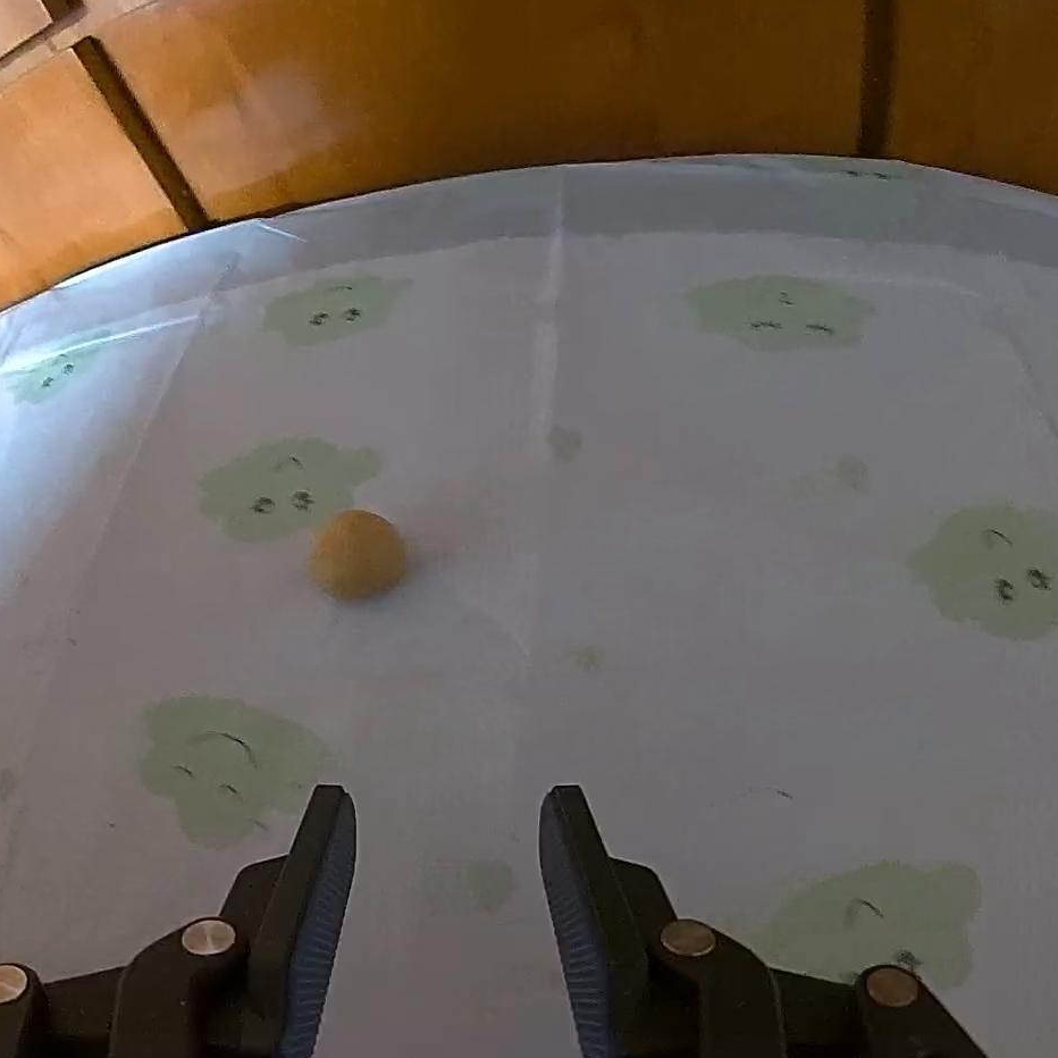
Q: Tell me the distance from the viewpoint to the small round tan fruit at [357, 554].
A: Roughly 19.0 cm.
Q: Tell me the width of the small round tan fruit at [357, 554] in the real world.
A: Roughly 2.8 cm.
